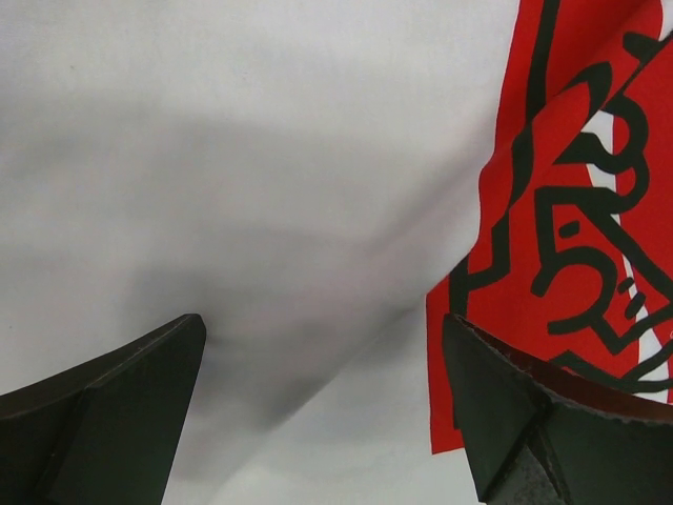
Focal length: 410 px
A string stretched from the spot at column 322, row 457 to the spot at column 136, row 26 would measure 17cm.
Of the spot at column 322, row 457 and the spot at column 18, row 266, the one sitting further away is the spot at column 322, row 457.
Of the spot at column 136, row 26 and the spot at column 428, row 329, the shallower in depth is the spot at column 136, row 26.
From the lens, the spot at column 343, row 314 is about 16cm away.
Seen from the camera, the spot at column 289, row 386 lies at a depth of 16cm.
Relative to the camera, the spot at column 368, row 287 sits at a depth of 16cm.
